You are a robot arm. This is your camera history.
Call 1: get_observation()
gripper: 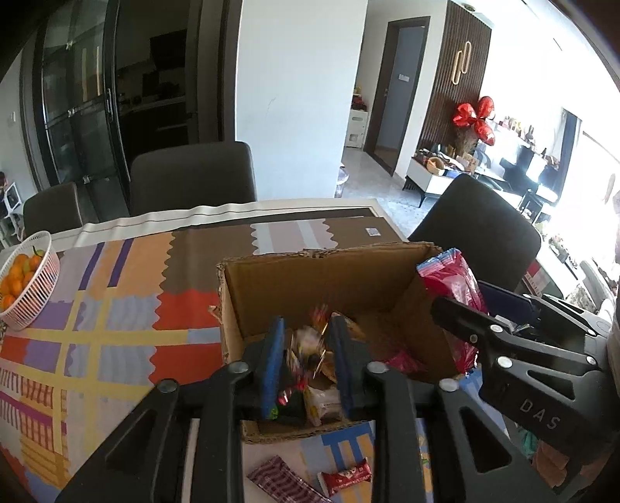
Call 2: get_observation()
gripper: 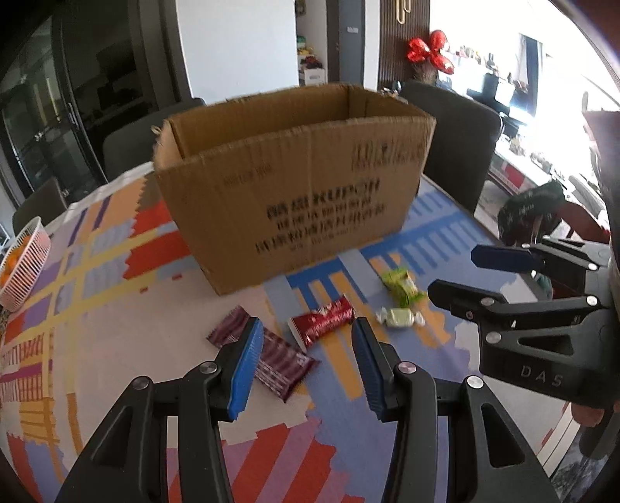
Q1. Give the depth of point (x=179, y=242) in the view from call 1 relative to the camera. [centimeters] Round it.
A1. 43 cm.

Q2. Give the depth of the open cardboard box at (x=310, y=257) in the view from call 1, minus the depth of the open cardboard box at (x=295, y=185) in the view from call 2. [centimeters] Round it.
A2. 5 cm.

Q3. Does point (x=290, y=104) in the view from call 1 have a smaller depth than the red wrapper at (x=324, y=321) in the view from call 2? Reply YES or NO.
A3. NO.

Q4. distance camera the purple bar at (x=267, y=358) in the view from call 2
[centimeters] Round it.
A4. 19 cm.

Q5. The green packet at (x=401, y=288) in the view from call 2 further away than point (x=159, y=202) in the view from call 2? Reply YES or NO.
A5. NO.

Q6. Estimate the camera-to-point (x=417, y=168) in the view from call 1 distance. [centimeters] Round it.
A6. 207 cm.

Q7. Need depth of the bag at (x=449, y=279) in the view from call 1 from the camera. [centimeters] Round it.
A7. 13 cm.

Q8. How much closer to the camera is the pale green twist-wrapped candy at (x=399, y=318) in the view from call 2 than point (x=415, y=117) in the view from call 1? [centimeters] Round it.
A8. 177 cm.

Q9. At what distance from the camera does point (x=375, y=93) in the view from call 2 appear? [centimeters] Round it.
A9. 22 cm.

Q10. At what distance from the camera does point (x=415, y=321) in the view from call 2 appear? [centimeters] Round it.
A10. 21 cm.

